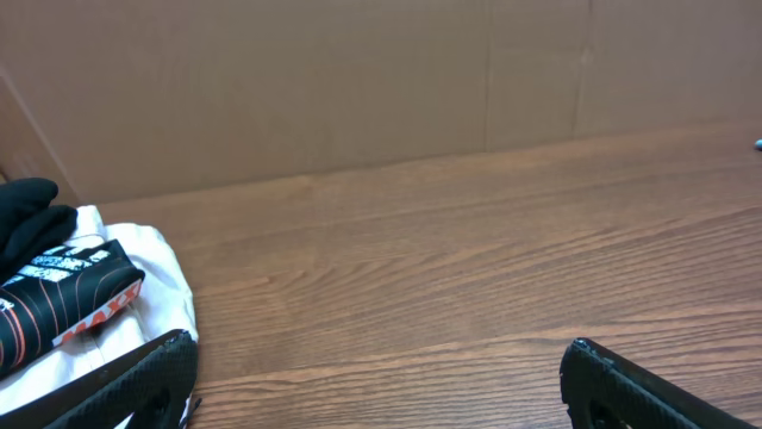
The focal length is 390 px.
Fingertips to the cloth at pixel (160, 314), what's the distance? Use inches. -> 12.2 in
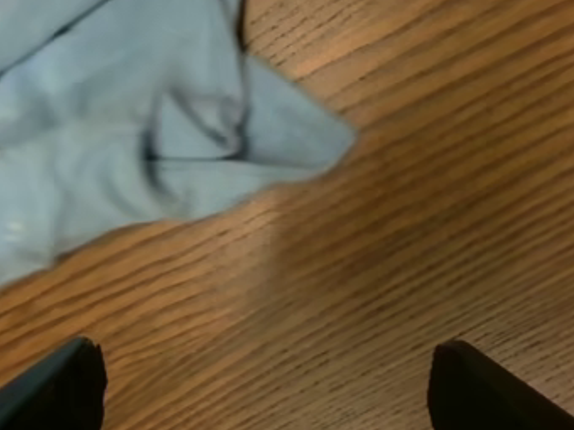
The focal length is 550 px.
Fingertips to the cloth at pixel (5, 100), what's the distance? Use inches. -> 6.8 in
